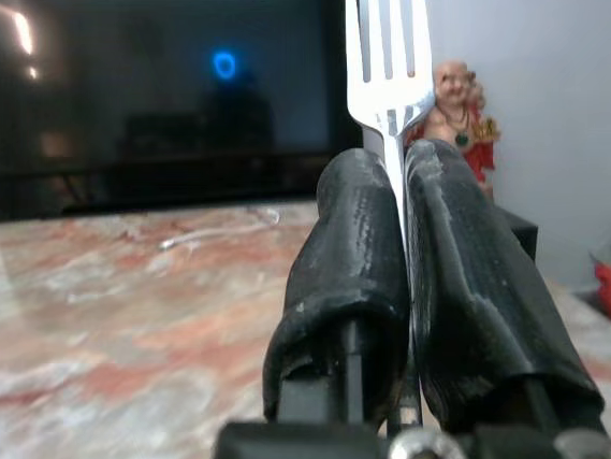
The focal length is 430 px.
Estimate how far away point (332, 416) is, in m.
0.062
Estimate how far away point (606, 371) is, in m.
0.353
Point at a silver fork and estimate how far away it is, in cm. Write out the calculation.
Location: (387, 105)
Opposite edges: (348, 107), (433, 101)
Apparent size = √((433 - 348)² + (107 - 101)²) = 85 px
Real size ≈ 2.2 cm
Depth = focal length · real size / apparent size = 430 · 2.2 / 85 = 11.1 cm
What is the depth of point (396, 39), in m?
0.116
